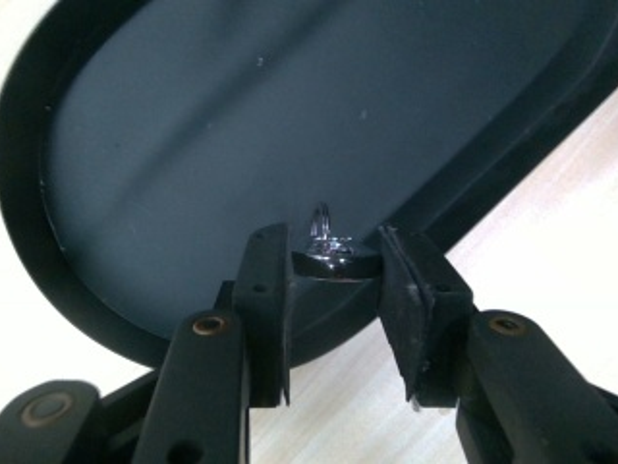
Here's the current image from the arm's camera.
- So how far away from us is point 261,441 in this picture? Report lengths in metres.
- 0.184 m
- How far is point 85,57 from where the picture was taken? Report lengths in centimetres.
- 15.9 cm
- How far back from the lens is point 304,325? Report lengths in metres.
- 0.183 m
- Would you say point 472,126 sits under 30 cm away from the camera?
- Yes
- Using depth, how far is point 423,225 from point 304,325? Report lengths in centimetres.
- 7.0 cm
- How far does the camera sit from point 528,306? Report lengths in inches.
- 8.0 in
